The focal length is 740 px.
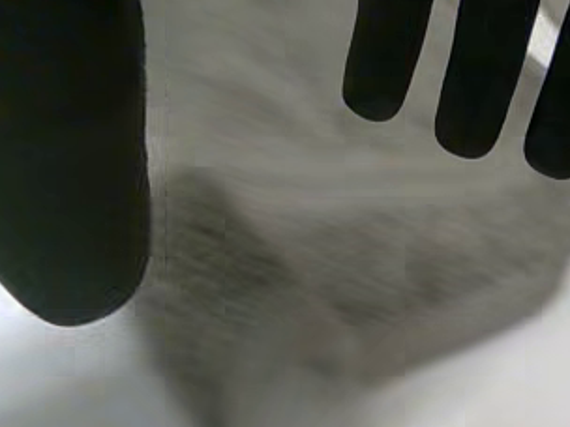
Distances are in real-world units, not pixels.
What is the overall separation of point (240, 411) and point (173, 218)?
0.075 meters

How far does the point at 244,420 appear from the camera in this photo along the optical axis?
9.06 inches

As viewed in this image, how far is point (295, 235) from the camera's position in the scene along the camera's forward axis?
0.297 meters

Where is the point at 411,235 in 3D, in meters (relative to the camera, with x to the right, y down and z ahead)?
(0.058, 0.010, 0.337)

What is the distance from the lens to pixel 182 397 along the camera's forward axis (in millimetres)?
225

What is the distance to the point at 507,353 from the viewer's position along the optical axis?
0.321m

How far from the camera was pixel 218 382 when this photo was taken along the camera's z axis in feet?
0.769

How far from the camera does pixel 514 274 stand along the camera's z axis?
364 mm

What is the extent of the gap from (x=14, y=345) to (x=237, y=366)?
6.7cm

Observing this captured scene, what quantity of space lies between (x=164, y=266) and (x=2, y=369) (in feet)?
0.210

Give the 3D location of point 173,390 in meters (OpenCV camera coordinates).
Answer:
(-0.033, 0.053, 0.225)

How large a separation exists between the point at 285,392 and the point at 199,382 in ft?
0.102

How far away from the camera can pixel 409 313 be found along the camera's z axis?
0.997 ft

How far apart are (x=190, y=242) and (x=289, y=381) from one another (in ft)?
0.195

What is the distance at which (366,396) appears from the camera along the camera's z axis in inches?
10.37

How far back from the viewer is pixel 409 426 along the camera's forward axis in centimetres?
26.5

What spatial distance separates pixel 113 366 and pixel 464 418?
13.9cm

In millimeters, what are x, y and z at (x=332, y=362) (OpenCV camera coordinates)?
(17, 54, 265)
